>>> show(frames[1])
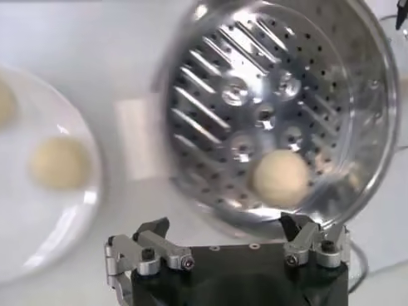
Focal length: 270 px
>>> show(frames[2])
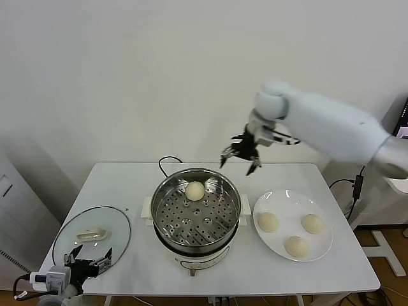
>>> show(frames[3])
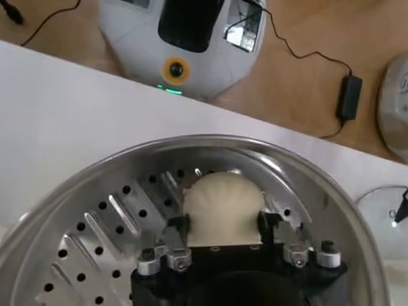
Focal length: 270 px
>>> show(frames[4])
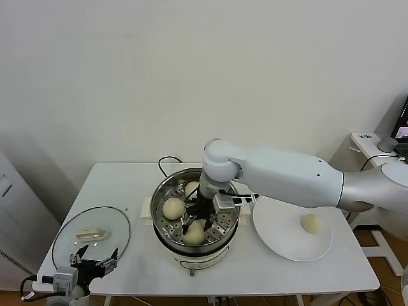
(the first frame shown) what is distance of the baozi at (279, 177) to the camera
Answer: 33.9 cm
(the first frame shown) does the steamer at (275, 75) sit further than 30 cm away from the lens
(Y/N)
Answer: Y
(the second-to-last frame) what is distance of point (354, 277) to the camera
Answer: 24.6 cm
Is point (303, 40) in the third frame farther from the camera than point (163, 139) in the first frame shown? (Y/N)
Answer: Y
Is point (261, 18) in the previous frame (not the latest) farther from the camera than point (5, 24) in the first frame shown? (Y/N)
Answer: Y
